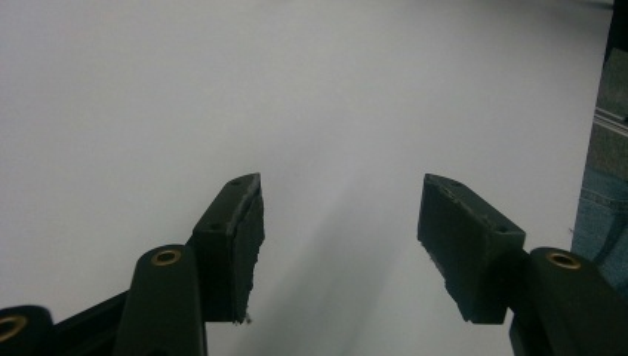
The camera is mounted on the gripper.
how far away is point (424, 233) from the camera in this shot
10.1 cm

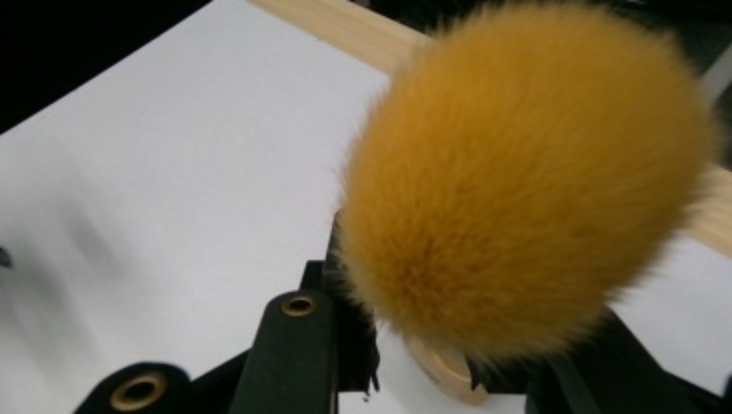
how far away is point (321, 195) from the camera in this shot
40.1 cm

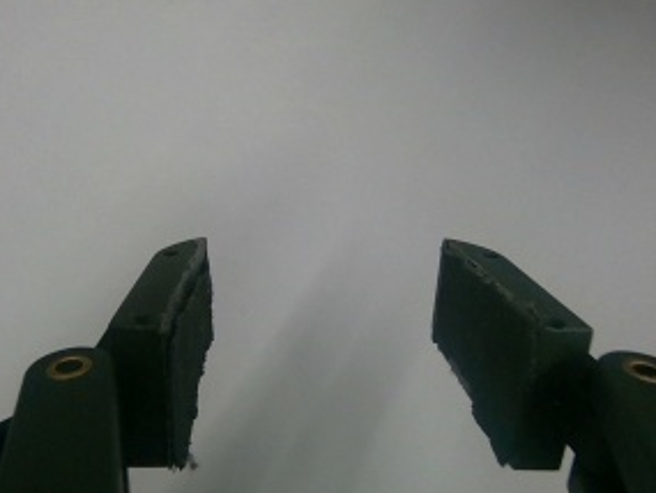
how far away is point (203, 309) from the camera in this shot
9.5 cm

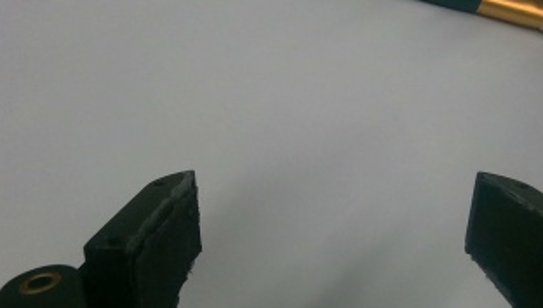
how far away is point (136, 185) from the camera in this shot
19.6 cm

